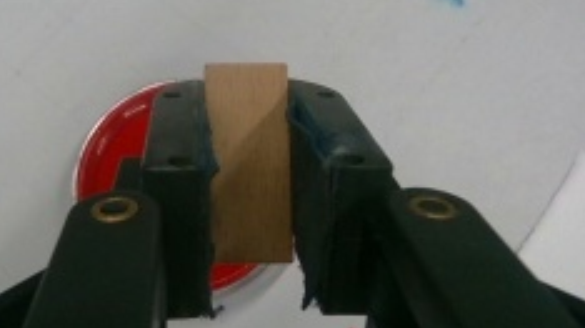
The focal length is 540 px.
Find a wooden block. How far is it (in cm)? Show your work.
Location: (251, 161)
Edges: (246, 63), (250, 260)
Span in the image = sqrt((250 - 246)^2 + (260 - 63)^2) = 197 px
Real span: about 3.7 cm
Distance = focal length * real span / span in the image = 540 * 3.7 / 197 = 10.1 cm
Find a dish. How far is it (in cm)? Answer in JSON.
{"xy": [111, 143], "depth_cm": 19.4}
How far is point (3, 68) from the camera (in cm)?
21.7
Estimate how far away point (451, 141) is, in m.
0.205
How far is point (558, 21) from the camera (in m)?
0.216
